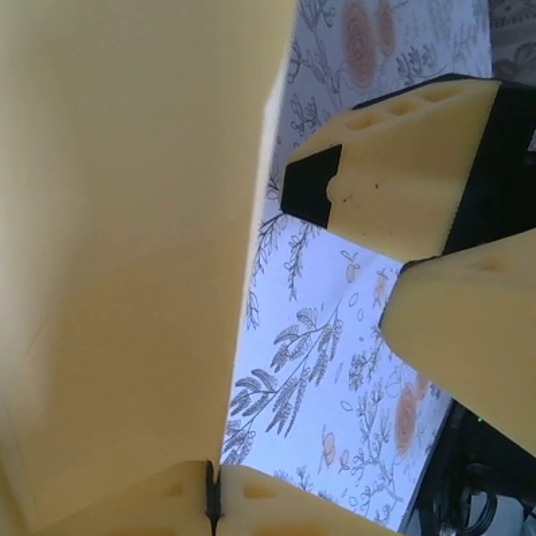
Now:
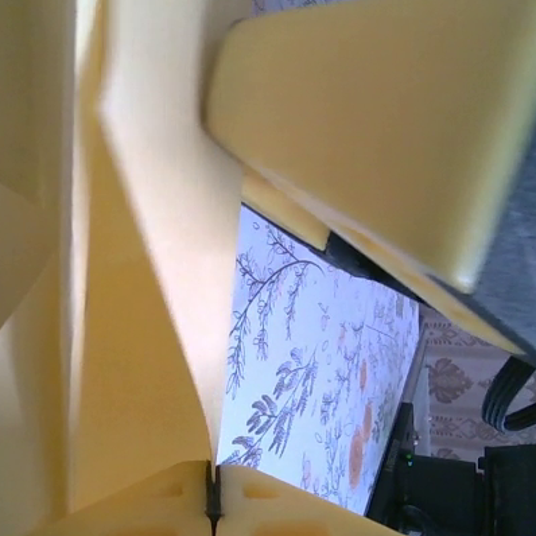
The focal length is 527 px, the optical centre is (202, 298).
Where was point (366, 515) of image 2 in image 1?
[423, 478]
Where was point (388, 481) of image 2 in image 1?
[452, 438]
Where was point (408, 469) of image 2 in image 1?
[477, 426]
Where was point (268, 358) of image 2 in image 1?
[260, 326]
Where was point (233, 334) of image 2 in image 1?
hidden
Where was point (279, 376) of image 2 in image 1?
[279, 344]
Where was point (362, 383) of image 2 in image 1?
hidden
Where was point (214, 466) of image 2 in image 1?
on the gripper
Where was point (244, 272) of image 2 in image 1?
hidden
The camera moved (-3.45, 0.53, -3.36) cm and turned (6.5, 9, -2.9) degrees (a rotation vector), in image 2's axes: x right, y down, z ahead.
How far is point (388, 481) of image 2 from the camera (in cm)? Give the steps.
Same point in image 1: (452, 438)
Lens distortion: small
Without the rotation = (452, 438) rotated by (-6.5, -9, 2.9) degrees = (356, 504)
Disparity in x = 356 - 388 = -32 px
Pixels from centre = 356 - 202 = 154 px
Depth = (focal length · move right - pixels from centre · move ahead) / disparity = (527 · (-3.45) - 154 · (-3.36)) / (-32) = (-1818.15 - (-517.44)) / (-32) = -1300.71 / (-32) = 40.6 cm
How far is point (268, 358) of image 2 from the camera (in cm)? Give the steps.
Same point in image 1: (260, 326)
Lens distortion: small
Without the rotation = (260, 326) rotated by (-6.5, -9, 2.9) degrees = (174, 387)
Disparity in x = 174 - 268 = -94 px
Pixels from centre = 174 - 202 = -28 px
Depth = (focal length · move right - pixels from centre · move ahead) / disparity = (527 · (-3.45) - (-28) · (-3.36)) / (-94) = (-1818.15 - 94.08) / (-94) = -1912.23 / (-94) = 20.3 cm
